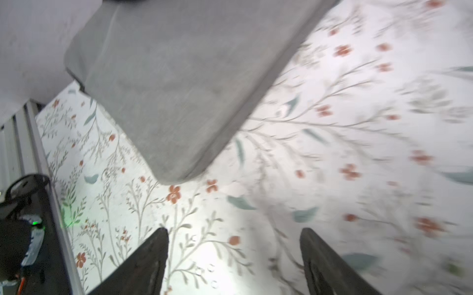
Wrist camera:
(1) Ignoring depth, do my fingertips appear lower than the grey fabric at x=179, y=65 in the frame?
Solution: yes
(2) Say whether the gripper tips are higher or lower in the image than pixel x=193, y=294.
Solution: higher
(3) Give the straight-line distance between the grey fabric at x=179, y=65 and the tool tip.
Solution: 18.7 cm
